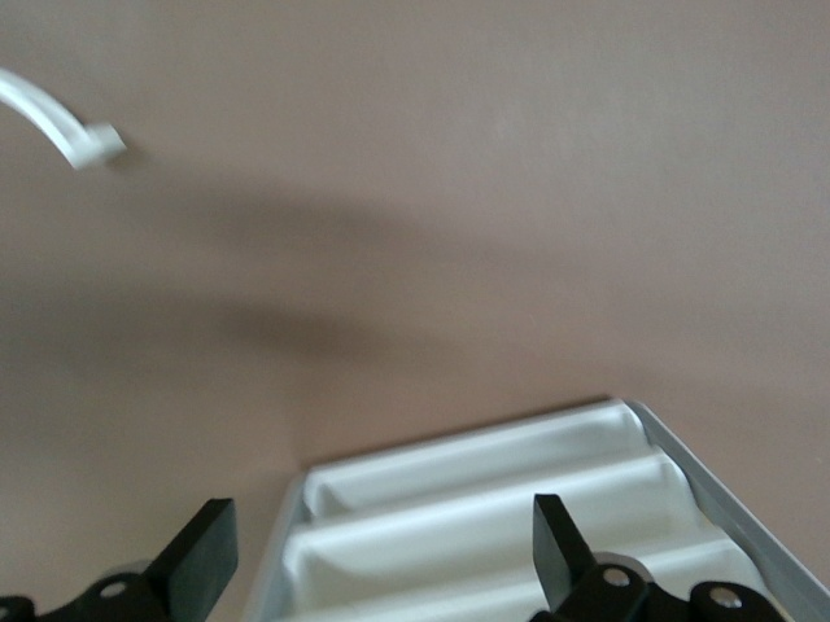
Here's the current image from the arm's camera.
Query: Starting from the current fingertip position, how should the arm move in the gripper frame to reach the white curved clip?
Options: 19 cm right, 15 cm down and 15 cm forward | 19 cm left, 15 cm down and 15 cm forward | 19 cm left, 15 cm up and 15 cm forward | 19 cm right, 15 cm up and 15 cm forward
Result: 19 cm left, 15 cm up and 15 cm forward
